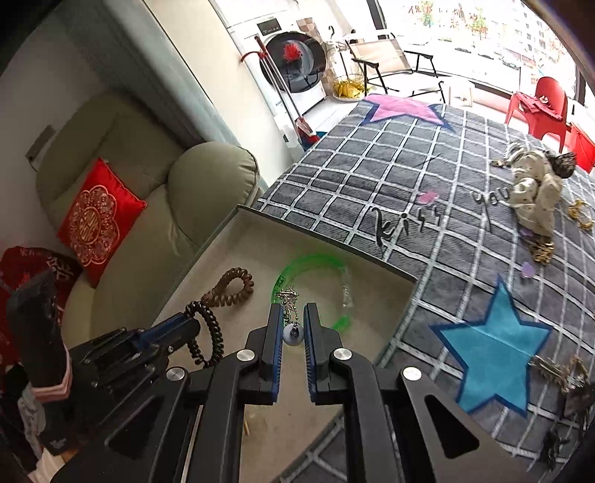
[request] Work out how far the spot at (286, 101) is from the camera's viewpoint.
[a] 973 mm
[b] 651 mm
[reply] a
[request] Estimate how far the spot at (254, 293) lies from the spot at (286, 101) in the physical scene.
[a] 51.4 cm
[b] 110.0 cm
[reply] b
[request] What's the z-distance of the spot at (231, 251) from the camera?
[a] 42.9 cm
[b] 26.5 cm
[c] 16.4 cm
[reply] b
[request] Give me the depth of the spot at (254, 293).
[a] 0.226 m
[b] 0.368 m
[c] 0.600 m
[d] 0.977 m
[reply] a
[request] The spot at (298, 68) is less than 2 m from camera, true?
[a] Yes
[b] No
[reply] a
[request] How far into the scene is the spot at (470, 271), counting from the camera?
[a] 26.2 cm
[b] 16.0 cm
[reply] b
